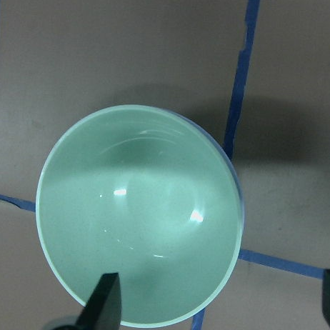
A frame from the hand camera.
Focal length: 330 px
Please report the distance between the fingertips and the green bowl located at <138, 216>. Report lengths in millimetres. approx. 143 millimetres
